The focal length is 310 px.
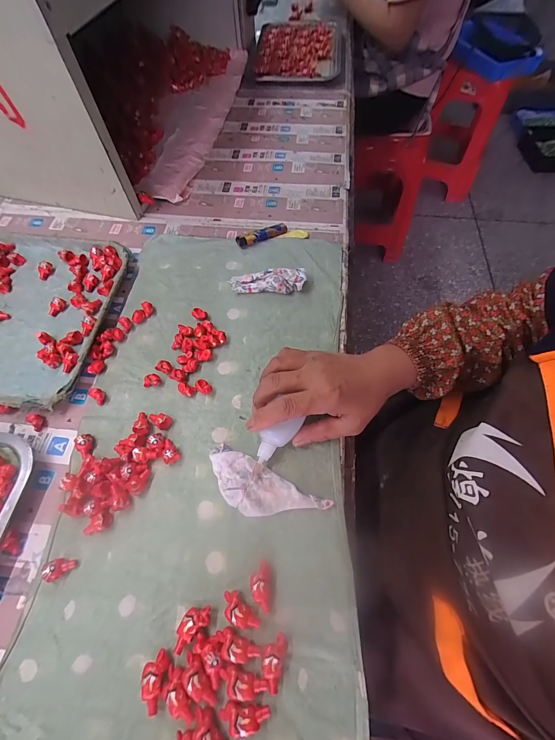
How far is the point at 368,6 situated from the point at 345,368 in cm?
87.3

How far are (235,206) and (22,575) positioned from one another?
546 millimetres

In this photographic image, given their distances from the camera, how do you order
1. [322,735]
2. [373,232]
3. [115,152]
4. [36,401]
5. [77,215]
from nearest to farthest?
[322,735]
[36,401]
[115,152]
[77,215]
[373,232]

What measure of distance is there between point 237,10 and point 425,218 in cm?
112.5

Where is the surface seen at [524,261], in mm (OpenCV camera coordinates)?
(1080, -473, 1363)

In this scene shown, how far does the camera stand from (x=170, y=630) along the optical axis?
0.271 meters

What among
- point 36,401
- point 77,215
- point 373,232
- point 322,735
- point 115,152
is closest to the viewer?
point 322,735

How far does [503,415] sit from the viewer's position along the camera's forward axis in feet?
0.853

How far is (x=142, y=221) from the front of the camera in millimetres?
505

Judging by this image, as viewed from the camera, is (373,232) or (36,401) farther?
(373,232)

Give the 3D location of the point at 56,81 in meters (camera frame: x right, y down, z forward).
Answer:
(-0.251, -0.328, 0.354)

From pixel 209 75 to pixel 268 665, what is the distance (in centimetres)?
98.7

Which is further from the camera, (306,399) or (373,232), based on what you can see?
(373,232)

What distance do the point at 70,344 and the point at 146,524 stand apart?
0.794 ft

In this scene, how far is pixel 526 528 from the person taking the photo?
0.710 ft

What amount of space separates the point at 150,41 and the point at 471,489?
1.033m

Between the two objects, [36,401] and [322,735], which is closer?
[322,735]

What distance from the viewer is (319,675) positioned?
25.7 centimetres

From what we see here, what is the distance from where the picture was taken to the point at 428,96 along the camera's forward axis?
2.925ft

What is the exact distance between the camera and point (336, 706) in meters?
0.249

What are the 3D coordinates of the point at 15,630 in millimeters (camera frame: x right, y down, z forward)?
(-230, 229, 274)

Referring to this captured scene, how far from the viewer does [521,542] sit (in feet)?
0.703

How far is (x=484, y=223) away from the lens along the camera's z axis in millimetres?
1465
